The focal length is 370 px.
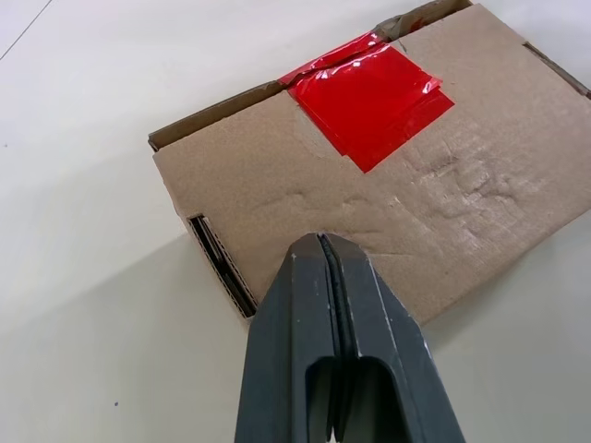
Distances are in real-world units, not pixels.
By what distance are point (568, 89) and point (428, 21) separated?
2.22 inches

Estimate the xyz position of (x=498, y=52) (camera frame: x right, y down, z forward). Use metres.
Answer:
(0.075, -0.064, 0.133)

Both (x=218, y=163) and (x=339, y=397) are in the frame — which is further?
(x=218, y=163)

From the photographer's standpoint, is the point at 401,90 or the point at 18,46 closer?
the point at 401,90

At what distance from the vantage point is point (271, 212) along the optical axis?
106 mm

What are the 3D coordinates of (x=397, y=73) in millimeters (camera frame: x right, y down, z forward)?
(36, -53, 128)

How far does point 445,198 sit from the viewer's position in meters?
0.110

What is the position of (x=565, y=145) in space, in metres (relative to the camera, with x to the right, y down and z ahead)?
(0.089, -0.026, 0.118)

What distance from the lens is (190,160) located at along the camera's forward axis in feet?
0.367

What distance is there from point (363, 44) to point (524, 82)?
0.059 metres

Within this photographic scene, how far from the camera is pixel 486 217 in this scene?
0.109 meters

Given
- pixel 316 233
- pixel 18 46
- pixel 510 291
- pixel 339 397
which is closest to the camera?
pixel 339 397

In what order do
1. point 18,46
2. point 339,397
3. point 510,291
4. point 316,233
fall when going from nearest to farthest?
point 339,397
point 316,233
point 510,291
point 18,46

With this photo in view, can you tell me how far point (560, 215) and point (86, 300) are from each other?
178 millimetres

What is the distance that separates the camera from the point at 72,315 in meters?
0.150

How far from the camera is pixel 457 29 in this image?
0.137 meters

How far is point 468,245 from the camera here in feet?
0.342

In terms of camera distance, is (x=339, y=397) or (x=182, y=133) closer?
(x=339, y=397)

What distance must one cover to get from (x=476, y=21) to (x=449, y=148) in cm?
6.2

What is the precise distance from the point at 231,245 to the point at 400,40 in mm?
100

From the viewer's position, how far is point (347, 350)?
59 millimetres

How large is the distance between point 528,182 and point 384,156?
0.151 feet

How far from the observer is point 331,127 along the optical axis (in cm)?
11.9
